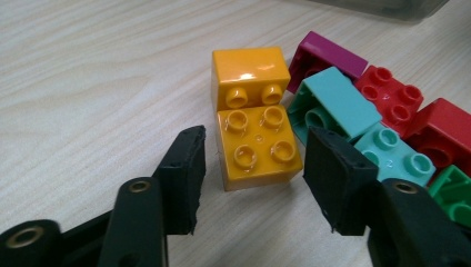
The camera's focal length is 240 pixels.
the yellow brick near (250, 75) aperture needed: 3 cm.
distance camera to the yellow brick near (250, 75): 10 cm.
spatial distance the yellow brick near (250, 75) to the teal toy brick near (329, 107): 4 cm.
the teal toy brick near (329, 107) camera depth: 10 cm.
